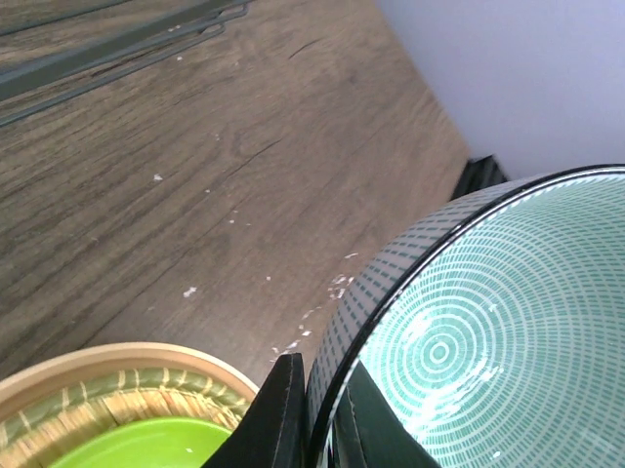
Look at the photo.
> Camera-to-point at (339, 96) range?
Approximately 411 millimeters
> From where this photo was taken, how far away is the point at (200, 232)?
Approximately 261 millimeters
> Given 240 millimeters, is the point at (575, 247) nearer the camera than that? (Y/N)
Y
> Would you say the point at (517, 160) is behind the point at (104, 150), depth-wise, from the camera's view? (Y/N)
Y
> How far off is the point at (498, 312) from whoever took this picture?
Approximately 123 millimeters
